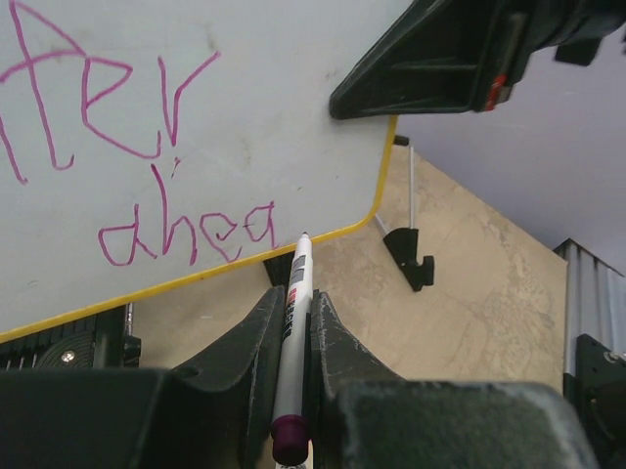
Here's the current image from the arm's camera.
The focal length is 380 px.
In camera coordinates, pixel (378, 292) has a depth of 384 mm.
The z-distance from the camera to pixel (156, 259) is 195 mm.
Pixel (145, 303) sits 286 mm from the camera.
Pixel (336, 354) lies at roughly 86 mm from the camera.
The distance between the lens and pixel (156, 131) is 159 mm.
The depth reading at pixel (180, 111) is 160 mm.
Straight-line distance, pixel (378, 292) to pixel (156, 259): 240 mm.
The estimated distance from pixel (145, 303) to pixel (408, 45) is 248 mm.
